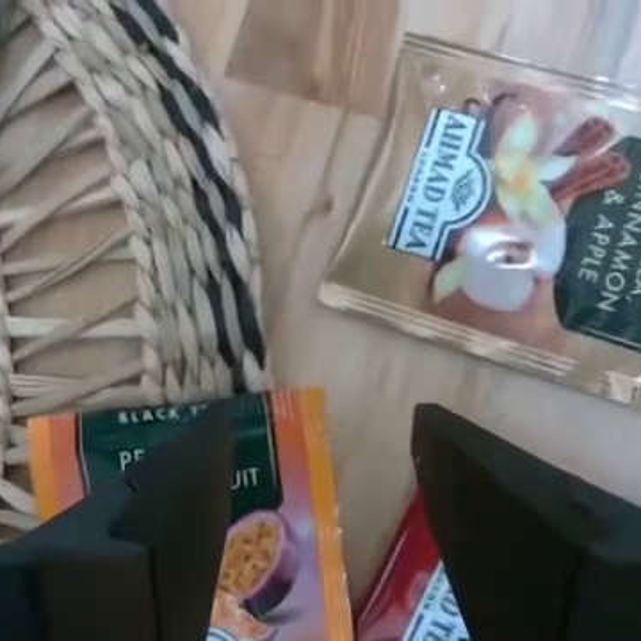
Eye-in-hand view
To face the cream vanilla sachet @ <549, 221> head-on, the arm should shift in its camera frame up.
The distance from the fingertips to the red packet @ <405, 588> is 2 inches.
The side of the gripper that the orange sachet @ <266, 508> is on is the left.
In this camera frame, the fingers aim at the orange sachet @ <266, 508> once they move down.
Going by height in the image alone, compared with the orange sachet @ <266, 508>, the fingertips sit higher.
